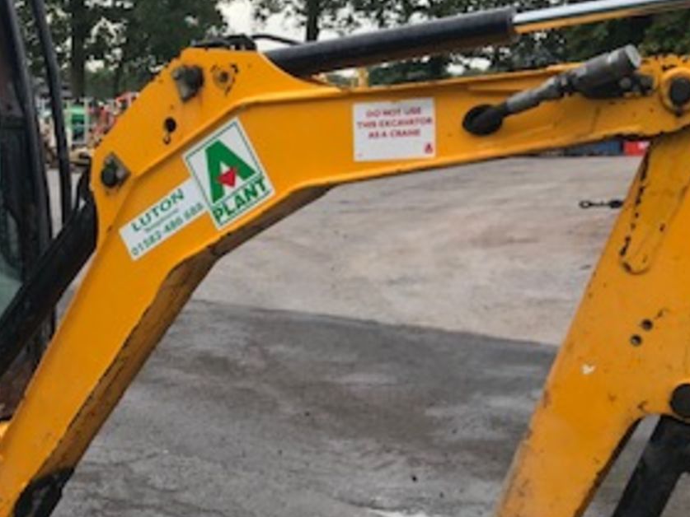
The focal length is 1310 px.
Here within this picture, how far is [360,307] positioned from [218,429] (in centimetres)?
488

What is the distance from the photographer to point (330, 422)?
8458 millimetres

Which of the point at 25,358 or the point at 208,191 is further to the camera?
the point at 25,358

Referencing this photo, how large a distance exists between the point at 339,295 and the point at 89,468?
21.9 ft

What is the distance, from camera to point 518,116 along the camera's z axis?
2.79m

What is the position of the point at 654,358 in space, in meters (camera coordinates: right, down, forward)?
(0.61, 0.20, 2.73)

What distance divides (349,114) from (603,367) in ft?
2.52

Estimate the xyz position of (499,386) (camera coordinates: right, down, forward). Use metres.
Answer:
(1.08, 0.91, 9.50)

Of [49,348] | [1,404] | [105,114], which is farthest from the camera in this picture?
[105,114]

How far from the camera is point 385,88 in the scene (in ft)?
9.49

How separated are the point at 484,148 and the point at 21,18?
2167mm

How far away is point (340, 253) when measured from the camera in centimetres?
1649

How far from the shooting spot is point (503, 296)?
13220 millimetres

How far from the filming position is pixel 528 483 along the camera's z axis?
2.84m

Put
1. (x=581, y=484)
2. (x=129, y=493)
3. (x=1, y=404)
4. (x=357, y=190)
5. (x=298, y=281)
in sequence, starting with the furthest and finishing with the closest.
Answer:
(x=357, y=190) > (x=298, y=281) > (x=129, y=493) > (x=1, y=404) > (x=581, y=484)

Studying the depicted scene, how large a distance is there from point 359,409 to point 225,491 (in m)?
2.13

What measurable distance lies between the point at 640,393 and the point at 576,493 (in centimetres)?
25

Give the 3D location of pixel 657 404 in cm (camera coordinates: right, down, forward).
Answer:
(62, 29, 272)

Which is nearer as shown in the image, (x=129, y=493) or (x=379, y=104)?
(x=379, y=104)

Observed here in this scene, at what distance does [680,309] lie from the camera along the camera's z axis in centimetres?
270

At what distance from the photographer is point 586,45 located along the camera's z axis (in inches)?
865

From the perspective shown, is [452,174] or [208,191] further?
[452,174]

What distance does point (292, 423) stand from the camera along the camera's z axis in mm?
8425
